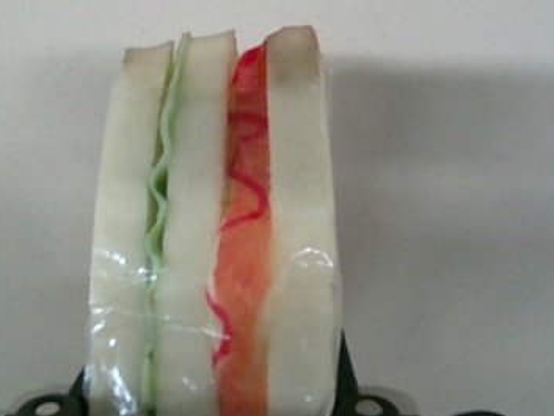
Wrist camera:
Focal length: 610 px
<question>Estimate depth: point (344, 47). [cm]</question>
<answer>I'd estimate 18.5 cm.</answer>
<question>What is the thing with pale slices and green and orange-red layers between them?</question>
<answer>It looks like a sandwich, possibly a toy or model one, in clear plastic wrap.</answer>
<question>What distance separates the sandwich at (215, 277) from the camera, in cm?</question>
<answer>Approximately 11.2 cm.</answer>
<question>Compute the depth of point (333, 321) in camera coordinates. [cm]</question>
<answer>Somewhere near 11.0 cm.</answer>
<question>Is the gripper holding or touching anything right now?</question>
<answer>It isn't clear, but the black parts at the bottom edge are on either side of the layered item and may be touching it.</answer>
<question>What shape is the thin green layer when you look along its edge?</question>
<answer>It is a wavy, rippled strip.</answer>
